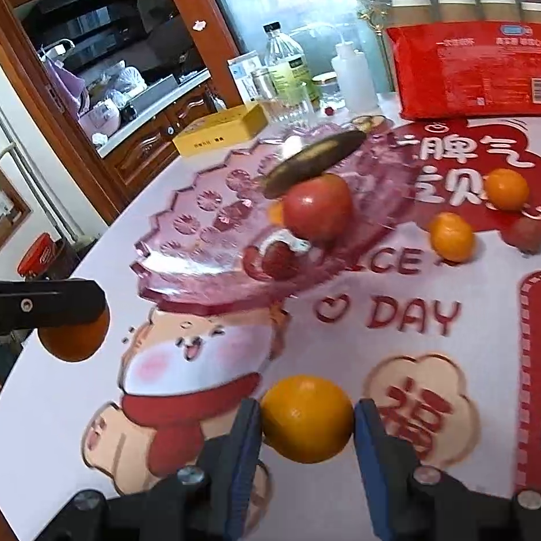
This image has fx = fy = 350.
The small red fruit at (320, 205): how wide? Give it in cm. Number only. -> 6.2
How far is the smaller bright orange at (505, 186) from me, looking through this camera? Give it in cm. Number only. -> 27.1
